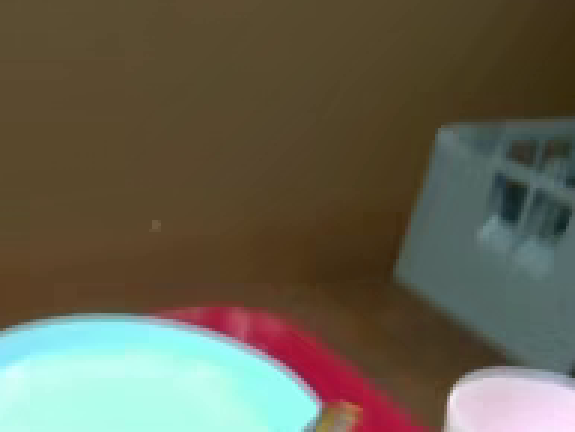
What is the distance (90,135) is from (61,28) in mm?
75

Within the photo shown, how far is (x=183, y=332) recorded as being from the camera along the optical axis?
513 millimetres

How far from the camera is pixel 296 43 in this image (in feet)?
2.35

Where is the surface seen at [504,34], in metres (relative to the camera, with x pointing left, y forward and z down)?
(-0.165, 0.820, -0.139)

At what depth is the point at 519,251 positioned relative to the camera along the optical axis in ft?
1.96

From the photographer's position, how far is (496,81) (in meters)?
0.83

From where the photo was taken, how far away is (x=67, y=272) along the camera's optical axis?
614 millimetres

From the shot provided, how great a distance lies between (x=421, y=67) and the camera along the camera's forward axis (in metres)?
0.79

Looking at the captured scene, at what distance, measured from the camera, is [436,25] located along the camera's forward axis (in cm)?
77.9

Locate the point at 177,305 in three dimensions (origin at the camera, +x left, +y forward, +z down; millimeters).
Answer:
(69, 593, 55)

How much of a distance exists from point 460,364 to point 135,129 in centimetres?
26.7

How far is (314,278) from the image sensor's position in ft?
2.18

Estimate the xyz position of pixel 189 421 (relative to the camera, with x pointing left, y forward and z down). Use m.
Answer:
(0.048, 0.465, 0.100)

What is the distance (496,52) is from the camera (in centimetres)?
82.2
